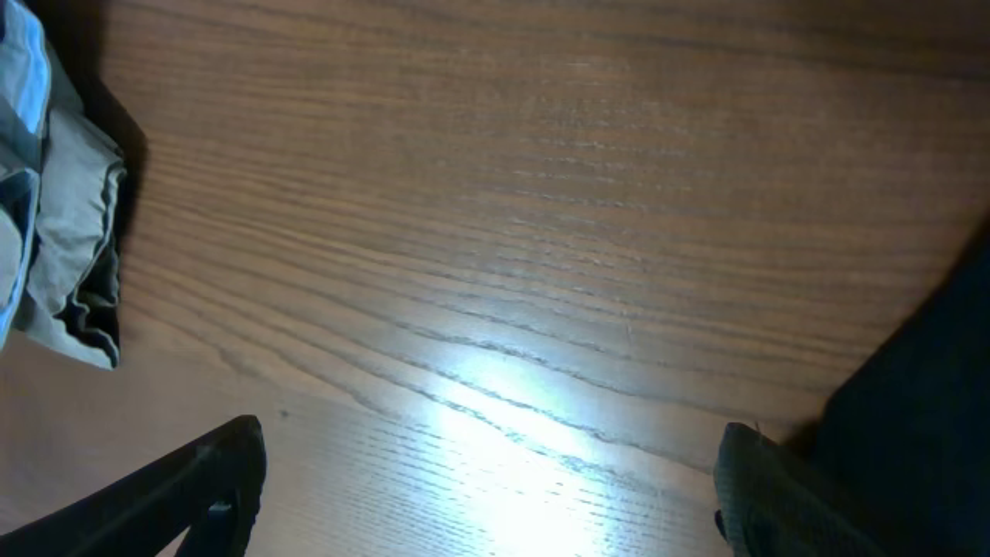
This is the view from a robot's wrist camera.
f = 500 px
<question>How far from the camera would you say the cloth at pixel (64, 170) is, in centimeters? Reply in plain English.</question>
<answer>As far as I can tell, the cloth at pixel (64, 170) is 28.0cm from the camera.</answer>
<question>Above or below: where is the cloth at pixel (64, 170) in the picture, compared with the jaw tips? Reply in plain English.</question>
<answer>The cloth at pixel (64, 170) appears above the jaw tips in the picture.</answer>
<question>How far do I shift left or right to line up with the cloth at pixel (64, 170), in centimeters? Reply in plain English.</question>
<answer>Taken left-right from the claw, the cloth at pixel (64, 170) is located 24.2cm to the left.</answer>
